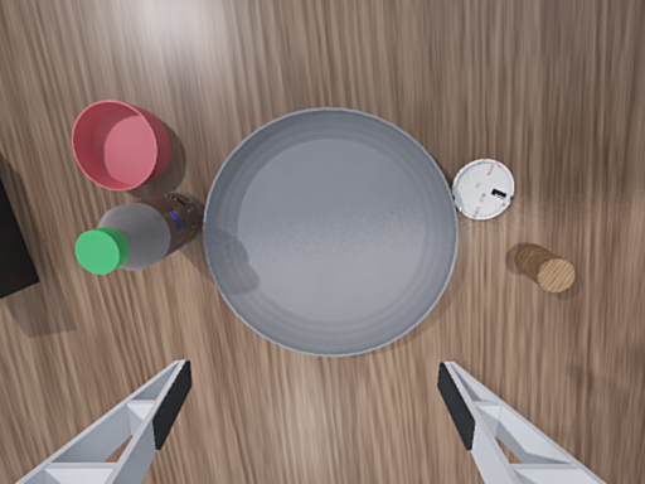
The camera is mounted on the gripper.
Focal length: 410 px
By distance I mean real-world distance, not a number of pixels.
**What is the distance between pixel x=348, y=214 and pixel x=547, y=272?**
around 0.17 m

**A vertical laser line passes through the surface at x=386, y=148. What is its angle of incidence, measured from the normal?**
around 39°

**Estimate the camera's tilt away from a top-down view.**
around 14°

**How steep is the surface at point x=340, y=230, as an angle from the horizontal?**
around 0°

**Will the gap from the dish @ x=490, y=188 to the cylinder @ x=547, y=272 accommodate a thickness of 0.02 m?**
yep

